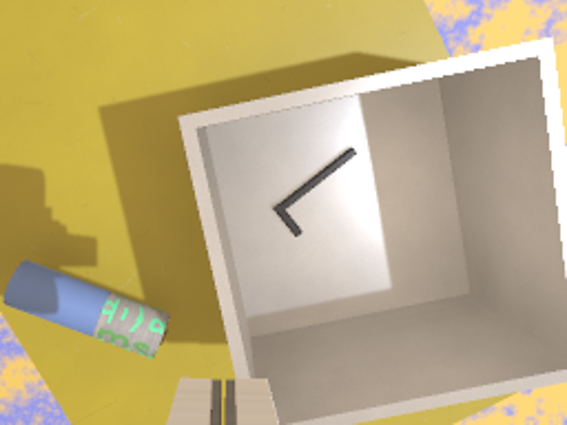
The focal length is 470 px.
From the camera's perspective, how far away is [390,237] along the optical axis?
0.744 ft

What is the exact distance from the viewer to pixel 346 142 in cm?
21.6

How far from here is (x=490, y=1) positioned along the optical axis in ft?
0.712

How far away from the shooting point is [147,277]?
21.9 cm

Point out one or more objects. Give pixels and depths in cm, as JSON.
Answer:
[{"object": "bin", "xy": [397, 237], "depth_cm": 22.7}, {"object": "battery", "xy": [87, 308], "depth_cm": 19.8}, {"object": "hex key", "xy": [306, 189], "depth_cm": 21.4}]

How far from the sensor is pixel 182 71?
204 millimetres

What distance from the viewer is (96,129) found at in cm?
20.4

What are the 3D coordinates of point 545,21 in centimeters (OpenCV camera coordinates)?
(11.5, -8.6, 22.2)

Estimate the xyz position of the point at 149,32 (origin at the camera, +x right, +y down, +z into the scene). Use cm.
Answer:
(-6.0, -8.0, 19.9)

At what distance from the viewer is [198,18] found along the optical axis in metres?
0.200

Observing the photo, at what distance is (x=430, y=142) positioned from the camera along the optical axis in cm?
22.1
